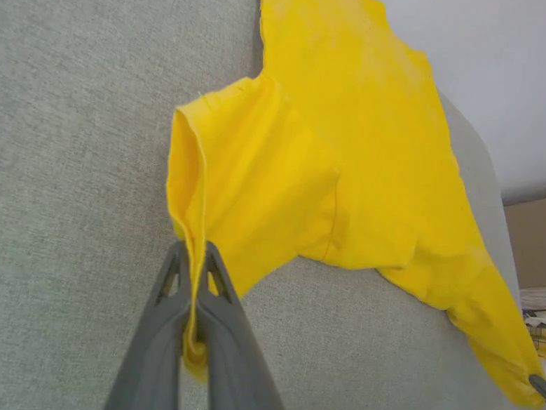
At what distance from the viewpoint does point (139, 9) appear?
188 millimetres

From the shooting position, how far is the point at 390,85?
342 millimetres

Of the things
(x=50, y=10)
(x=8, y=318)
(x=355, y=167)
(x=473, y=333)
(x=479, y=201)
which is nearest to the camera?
(x=8, y=318)

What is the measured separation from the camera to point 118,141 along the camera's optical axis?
0.165m

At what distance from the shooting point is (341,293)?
27.8cm

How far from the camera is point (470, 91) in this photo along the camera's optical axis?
2.585ft

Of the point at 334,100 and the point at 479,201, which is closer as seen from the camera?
the point at 334,100

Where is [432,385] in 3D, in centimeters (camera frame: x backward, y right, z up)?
(-37.2, 15.5, -17.8)

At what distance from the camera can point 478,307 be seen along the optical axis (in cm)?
36.7

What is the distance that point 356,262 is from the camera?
0.269 meters

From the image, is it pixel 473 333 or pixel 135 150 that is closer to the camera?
pixel 135 150

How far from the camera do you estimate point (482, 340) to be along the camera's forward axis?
39.3cm

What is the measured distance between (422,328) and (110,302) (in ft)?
0.997

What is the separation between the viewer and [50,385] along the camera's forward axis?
0.139 meters

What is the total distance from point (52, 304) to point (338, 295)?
0.200m

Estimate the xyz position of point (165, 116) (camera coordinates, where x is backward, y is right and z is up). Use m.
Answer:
(-0.186, -0.060, 0.050)

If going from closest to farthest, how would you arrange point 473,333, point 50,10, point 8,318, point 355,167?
point 8,318
point 50,10
point 355,167
point 473,333

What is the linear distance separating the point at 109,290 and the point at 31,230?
4.6cm

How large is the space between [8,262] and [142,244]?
61 mm

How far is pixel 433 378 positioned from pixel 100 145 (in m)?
0.378

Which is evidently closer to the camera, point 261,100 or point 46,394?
point 46,394

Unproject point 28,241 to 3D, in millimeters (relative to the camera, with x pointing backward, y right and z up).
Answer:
(-134, -105, -16)
